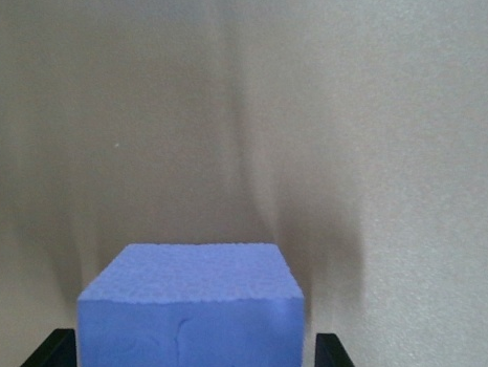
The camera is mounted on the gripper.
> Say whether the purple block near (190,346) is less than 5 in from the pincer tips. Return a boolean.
True
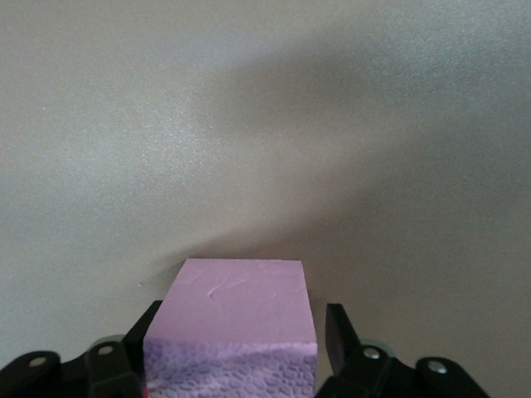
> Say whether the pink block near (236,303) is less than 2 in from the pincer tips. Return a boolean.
True
